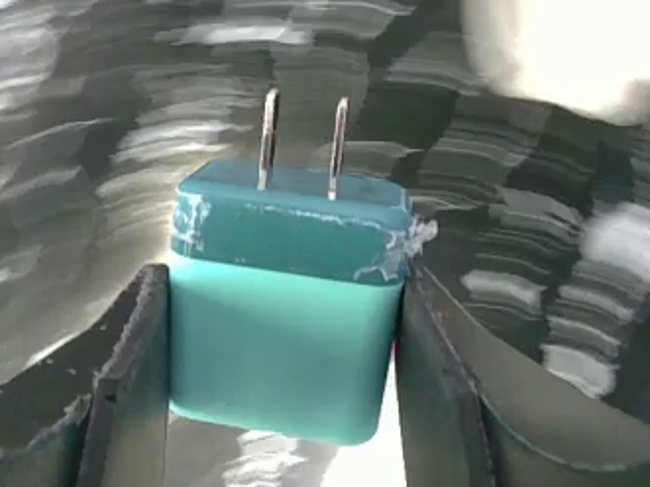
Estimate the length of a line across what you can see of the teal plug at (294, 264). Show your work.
Actual size ~ 4.0 cm
Opposite edges: (170, 243), (403, 283)
Size in pixels = sqrt((403 - 170)**2 + (283 - 243)**2) = 236 px
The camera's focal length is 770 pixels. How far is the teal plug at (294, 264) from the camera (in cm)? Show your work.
Distance from the camera = focal length * actual size / size in pixels = 770 * 4.0 / 236 = 13.1 cm
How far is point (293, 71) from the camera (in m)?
0.34
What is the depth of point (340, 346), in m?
0.13
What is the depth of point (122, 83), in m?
0.36
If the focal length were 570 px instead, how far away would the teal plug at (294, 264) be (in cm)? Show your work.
Distance from the camera = focal length * actual size / size in pixels = 570 * 4.0 / 236 = 9.7 cm
